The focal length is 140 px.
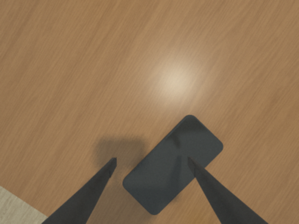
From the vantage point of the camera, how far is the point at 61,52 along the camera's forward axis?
0.208 m

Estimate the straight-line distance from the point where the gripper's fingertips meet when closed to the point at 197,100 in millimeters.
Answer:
107

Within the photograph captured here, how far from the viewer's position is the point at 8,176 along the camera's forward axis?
0.214 meters

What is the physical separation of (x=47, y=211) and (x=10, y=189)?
0.218 feet

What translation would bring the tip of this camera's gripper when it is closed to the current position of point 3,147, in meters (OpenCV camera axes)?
(-0.226, -0.002, 0.052)

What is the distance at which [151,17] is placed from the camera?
0.667 ft

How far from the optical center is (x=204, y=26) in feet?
0.659

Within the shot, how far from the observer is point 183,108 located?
0.203 metres

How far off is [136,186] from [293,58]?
286 mm

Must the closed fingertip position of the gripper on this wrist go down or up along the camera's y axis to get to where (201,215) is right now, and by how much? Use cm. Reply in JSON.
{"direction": "down", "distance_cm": 9.4}

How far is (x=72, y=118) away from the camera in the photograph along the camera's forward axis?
20.9cm

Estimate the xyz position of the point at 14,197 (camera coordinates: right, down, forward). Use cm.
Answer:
(-103.1, 65.2, 107.0)

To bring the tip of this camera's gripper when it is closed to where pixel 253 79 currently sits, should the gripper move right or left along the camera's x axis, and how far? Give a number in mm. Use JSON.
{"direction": "right", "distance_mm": 145}

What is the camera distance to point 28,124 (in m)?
0.211

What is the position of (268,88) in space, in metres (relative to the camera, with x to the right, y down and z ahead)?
(0.168, -0.034, 0.199)

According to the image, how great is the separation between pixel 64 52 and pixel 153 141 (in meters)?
0.187

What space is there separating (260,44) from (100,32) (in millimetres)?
231

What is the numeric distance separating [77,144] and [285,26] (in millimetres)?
343

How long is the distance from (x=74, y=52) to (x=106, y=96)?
81 mm

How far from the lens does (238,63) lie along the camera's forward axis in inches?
7.86

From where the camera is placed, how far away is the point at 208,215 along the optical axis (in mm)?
204

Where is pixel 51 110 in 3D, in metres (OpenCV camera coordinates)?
(-0.148, -0.002, 0.210)
